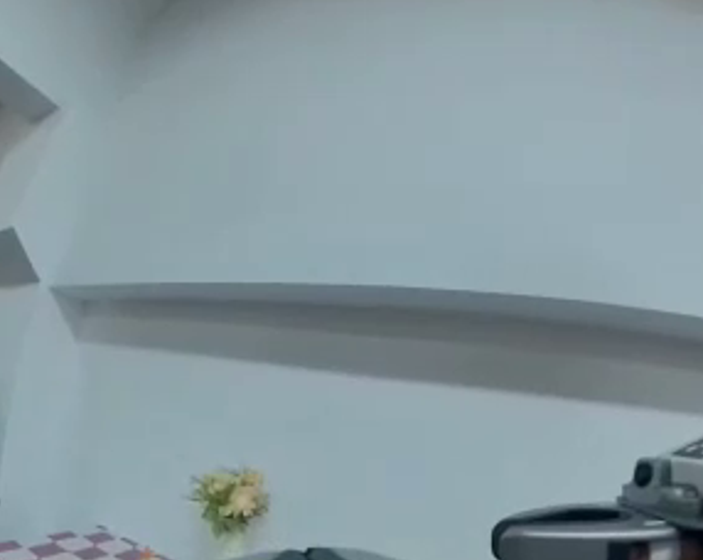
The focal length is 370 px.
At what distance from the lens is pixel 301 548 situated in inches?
26.84

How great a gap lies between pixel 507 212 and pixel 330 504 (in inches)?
28.43

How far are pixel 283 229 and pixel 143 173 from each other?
0.603 m

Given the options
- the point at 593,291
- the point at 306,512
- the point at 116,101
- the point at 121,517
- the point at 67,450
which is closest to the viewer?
the point at 593,291

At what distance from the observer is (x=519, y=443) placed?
0.688m

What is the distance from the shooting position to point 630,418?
65.5 centimetres

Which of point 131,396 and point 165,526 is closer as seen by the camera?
point 165,526

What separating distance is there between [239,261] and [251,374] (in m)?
0.287

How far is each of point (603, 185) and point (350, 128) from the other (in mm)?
578

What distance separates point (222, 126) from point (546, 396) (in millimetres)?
1105

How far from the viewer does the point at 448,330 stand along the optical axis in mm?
825

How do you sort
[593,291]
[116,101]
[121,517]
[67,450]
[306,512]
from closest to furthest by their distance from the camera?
[593,291] → [306,512] → [121,517] → [67,450] → [116,101]

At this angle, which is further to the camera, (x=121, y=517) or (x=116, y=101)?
(x=116, y=101)

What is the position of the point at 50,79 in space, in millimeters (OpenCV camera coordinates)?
(-1051, -808, 1092)

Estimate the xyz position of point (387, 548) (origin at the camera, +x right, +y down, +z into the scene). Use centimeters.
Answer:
(9.0, 56.0, 64.8)

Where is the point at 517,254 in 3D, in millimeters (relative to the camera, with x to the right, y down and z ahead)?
(312, -57, 696)

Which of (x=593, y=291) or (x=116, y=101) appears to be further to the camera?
(x=116, y=101)

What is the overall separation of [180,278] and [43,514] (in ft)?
3.310

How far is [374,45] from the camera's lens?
1062 mm

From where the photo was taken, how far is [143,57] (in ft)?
4.823

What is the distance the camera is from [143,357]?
3.282 feet

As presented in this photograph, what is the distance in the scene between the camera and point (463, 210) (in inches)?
29.96

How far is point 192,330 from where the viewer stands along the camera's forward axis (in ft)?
3.249
